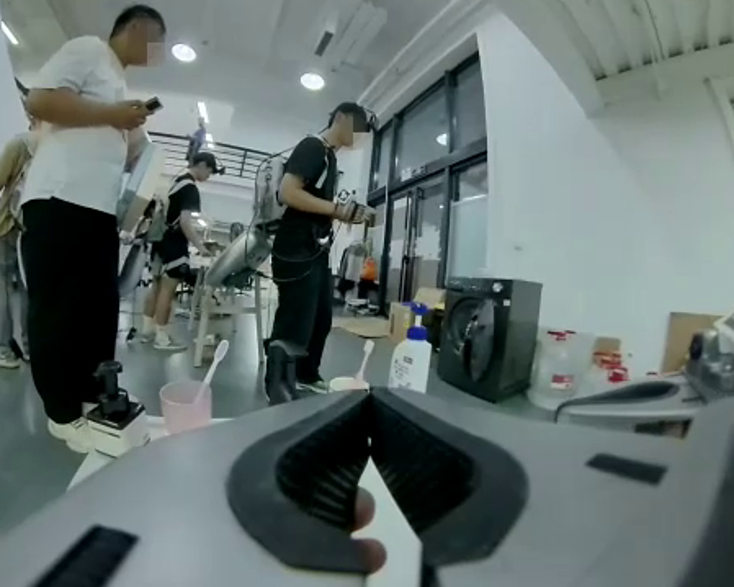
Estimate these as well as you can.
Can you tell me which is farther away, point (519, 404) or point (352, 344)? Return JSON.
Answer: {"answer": "point (352, 344)"}
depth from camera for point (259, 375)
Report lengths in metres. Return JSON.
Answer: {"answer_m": 1.65}
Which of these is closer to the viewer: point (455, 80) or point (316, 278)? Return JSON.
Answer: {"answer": "point (316, 278)"}
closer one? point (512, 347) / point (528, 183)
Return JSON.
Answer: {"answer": "point (512, 347)"}
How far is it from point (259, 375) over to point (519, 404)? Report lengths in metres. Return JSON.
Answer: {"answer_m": 1.83}
